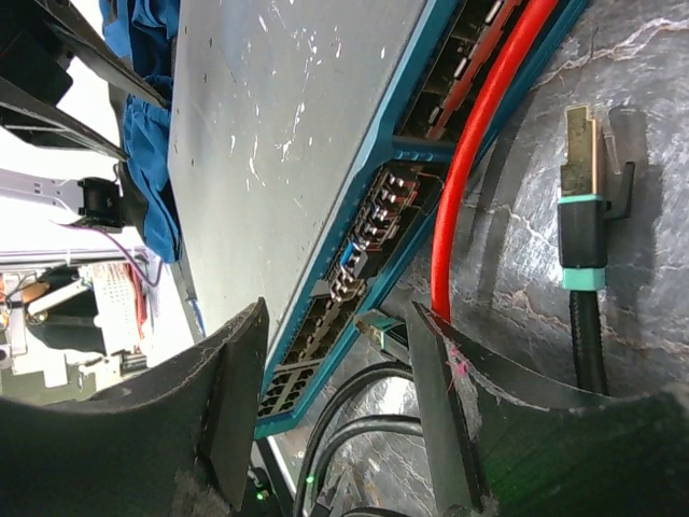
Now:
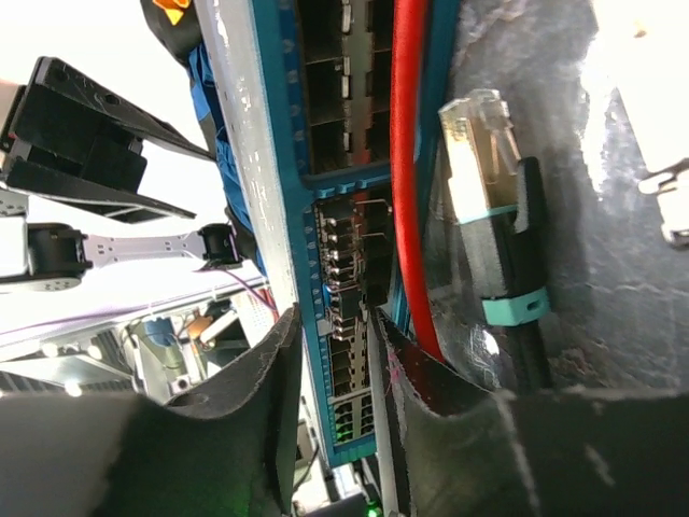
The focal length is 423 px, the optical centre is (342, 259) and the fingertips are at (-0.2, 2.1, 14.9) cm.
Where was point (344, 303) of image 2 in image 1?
[366, 263]
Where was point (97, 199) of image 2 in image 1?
[11, 104]
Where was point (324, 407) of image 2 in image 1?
[268, 374]
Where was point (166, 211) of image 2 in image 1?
[95, 143]
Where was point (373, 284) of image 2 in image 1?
[385, 255]
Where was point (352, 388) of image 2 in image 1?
[300, 358]
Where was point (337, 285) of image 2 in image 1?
[365, 245]
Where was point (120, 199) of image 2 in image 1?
[40, 113]
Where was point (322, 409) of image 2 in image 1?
[266, 376]
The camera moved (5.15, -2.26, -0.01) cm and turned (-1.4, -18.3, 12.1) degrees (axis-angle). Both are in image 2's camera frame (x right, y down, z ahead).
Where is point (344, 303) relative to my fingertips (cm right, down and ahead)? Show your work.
In image 1: (366, 263)
Lens distortion: small
With the camera's turn undone = (366, 263) rotated by (1.4, 18.3, -12.1) degrees = (507, 232)
Shift in x = 507 - 344 = 163 px
Pixels from centre = 507 - 342 = 165 px
Depth = (focal length · move right - pixels from centre · move ahead) / shift = (423 · 5.15 - 165 · (-0.01)) / 163 = (2178.45 - (-1.65)) / 163 = 2180.1 / 163 = 13.4 cm
Right of the camera = (x - centre x) · depth / focal length = (344 - 342) · 13.4 / 423 = 0.1 cm
Down from the camera = (y - centre y) · depth / focal length = (303 - 259) · 13.4 / 423 = 1.4 cm
From the fingertips = (right, down, depth) - fingertips = (0.1, 1.4, 13.4) - (-0.2, 2.1, 14.9) = (0.3, -0.7, -1.5) cm
Between the fingers? maybe
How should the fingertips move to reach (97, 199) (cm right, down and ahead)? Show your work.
In image 1: (11, 104)
Lens distortion: small
With the camera's turn undone = (11, 104) rotated by (1.4, 18.3, -12.1) degrees = (168, 168)
Shift in x = 168 - 97 = 71 px
Pixels from centre = 168 - 342 = -174 px
Depth = (focal length · move right - pixels from centre · move ahead) / shift = (423 · 5.15 - (-174) · (-0.01)) / 71 = (2178.45 - 1.74) / 71 = 2176.71 / 71 = 30.7 cm
Right of the camera ≈ -18.0 cm
Down from the camera ≈ -4.4 cm
From the fingertips = (right, down, depth) - fingertips = (-18.0, -4.4, 30.7) - (-0.2, 2.1, 14.9) = (-17.8, -6.5, 15.8) cm
Between the fingers? no
